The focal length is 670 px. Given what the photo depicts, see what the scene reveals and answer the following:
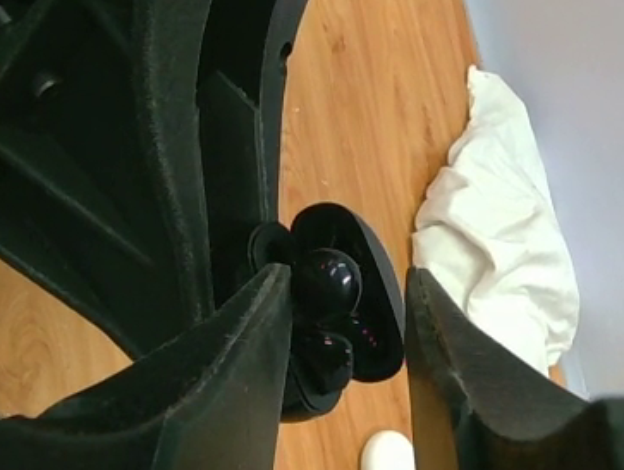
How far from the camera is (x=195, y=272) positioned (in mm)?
153

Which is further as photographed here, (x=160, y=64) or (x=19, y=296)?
(x=19, y=296)

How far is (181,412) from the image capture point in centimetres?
7.5

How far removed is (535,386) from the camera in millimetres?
82

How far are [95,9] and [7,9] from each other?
1.8cm

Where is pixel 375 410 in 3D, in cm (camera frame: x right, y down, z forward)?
(5.0, 13.5, 52.4)

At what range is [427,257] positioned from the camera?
581 mm

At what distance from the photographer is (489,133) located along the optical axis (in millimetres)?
693

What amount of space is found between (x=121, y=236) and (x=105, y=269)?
13 mm

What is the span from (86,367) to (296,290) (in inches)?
10.69

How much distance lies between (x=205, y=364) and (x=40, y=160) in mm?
80

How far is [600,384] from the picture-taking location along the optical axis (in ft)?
2.347

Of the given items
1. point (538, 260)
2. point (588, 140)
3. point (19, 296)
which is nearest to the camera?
point (19, 296)

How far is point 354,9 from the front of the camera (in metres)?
0.647

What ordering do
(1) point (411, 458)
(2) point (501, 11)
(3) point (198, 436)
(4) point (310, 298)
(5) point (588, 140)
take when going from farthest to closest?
(2) point (501, 11) > (5) point (588, 140) > (1) point (411, 458) > (4) point (310, 298) > (3) point (198, 436)

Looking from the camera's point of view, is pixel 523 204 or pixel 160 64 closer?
pixel 160 64

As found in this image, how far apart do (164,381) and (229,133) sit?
94 mm

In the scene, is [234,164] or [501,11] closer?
[234,164]

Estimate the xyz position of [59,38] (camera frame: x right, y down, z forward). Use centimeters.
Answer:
(-5.0, -3.9, 13.6)

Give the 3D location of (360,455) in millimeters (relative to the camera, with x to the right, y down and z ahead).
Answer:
(36, 162, 502)

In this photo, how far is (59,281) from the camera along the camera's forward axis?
0.163 metres

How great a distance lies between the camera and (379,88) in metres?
0.638

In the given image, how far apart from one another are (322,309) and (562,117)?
0.663 metres
